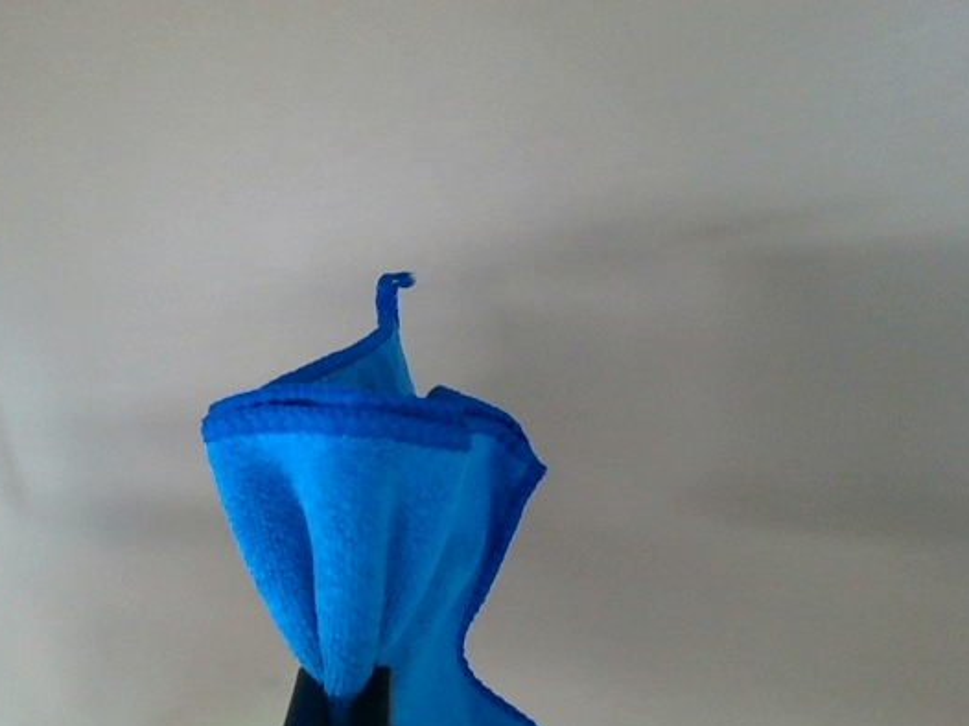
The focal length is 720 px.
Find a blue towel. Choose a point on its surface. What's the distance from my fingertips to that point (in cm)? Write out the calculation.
Where the fingertips would meet: pixel (344, 704), depth ≈ 16.4 cm
Blue towel: pixel (373, 496), depth ≈ 14.7 cm
Ahead = object depth - fingertip depth = 14.7 - 16.4 = -1.7 cm
Right of the fingertips ≈ 0.7 cm
Down from the fingertips ≈ -4.9 cm
Total distance = √(ahead² + right² + down²) = √((-1.7)² + 0.7² + (-4.9)²) = 5.2 cm
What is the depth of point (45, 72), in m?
0.53
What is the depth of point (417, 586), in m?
0.16
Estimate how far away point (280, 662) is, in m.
0.61
